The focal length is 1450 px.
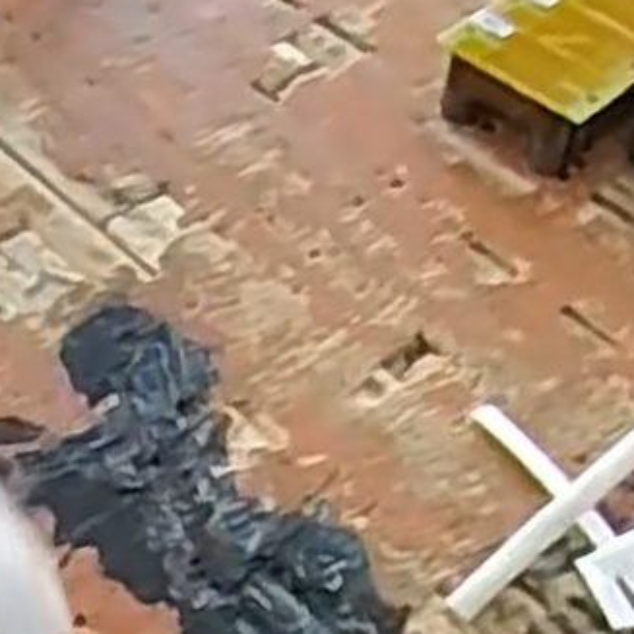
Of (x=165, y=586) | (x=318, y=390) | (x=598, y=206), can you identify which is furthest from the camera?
(x=598, y=206)

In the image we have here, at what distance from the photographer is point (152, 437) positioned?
0.467 meters

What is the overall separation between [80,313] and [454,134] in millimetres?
183

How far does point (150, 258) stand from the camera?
52.9 cm

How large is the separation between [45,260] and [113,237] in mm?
27

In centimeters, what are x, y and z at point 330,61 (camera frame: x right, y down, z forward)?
(0.6, -11.0, 62.8)

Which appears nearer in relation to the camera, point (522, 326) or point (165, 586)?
point (165, 586)

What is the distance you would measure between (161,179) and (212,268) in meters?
0.053

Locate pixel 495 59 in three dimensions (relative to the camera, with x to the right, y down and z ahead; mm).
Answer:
(71, -103, 588)

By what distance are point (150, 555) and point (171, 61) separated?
0.255m

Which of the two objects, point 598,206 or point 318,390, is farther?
point 598,206

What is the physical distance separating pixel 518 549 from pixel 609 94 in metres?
0.207

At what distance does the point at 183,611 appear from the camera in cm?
42.2

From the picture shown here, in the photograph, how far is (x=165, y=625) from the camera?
1.373ft

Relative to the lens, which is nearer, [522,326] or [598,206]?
[522,326]

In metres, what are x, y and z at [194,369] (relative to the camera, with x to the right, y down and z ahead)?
(-0.041, 0.018, 0.486)

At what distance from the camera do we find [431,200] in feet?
1.854

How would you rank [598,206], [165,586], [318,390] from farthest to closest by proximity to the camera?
[598,206]
[318,390]
[165,586]

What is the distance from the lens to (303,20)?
2.109 feet

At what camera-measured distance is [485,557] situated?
17.30 inches

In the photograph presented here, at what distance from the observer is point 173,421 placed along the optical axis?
471mm

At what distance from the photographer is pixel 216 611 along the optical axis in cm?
42.3

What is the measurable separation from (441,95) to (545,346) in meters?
0.144
